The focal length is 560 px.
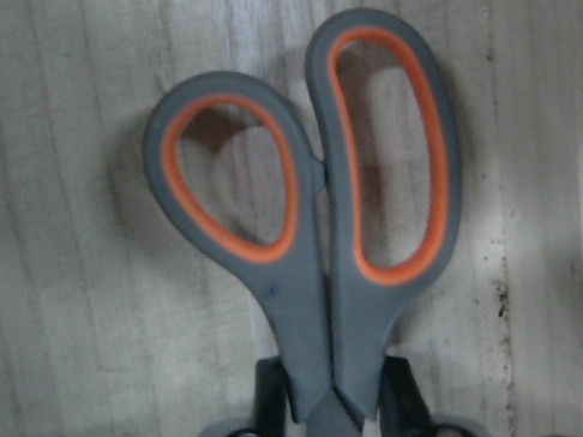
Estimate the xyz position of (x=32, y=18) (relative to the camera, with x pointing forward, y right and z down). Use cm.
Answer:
(14.2, -6.7, -5.2)

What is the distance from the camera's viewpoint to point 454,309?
0.546 feet

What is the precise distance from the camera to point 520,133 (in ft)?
0.488

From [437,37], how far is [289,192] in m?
0.060

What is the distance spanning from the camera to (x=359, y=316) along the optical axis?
0.144m

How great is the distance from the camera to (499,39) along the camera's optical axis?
148 mm

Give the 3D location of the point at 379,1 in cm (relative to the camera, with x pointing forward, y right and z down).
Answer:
(14.7, 2.4, -5.8)

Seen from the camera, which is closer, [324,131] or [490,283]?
[324,131]

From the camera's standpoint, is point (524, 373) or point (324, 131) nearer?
point (324, 131)

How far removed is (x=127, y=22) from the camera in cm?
14.4

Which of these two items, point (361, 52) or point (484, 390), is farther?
point (484, 390)

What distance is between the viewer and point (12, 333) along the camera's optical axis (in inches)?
6.16

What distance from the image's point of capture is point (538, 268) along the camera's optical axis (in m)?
0.150

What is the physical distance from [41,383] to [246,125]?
9.3 cm

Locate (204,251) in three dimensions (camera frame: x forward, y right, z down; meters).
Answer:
(0.139, -0.022, 0.008)

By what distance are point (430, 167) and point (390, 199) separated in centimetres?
1.4

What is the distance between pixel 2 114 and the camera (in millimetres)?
146

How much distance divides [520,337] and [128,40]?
0.138 m

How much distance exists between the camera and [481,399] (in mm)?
173

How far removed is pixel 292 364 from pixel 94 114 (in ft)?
0.276
